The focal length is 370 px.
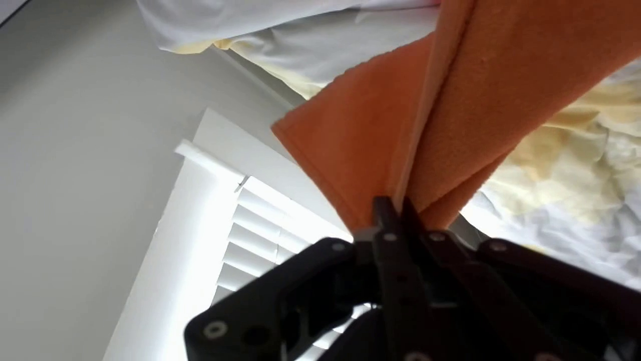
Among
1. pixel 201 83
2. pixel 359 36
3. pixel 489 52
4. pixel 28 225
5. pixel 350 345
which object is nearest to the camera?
pixel 350 345

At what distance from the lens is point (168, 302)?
24.71 inches

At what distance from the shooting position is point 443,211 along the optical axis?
0.160 meters

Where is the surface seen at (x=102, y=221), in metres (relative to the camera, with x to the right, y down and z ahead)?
(-0.397, 0.070, 0.662)

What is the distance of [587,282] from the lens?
4.01 inches

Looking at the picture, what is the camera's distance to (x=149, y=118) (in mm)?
782

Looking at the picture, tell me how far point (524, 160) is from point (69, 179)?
2.665 feet

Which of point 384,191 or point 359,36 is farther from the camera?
point 359,36

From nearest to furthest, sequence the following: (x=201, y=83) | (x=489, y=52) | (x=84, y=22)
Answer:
(x=489, y=52) → (x=84, y=22) → (x=201, y=83)

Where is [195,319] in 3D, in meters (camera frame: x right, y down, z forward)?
(-0.031, 0.033, 0.088)

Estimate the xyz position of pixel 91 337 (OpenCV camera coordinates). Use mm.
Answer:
(-373, 249, 593)

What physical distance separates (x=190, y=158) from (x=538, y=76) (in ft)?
2.303

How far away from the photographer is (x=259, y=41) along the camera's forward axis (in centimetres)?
47.7

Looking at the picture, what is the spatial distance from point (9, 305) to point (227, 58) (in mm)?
710

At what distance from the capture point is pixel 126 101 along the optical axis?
2.492 feet

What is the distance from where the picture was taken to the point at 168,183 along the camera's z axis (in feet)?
2.500

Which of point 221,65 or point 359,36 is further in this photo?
point 221,65

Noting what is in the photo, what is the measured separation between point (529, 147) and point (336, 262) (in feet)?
2.135

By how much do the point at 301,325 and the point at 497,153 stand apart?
103mm

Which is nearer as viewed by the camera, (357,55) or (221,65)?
(357,55)

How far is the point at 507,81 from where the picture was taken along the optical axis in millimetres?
148

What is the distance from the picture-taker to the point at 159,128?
2.590 feet

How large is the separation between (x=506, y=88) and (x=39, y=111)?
2.520 ft
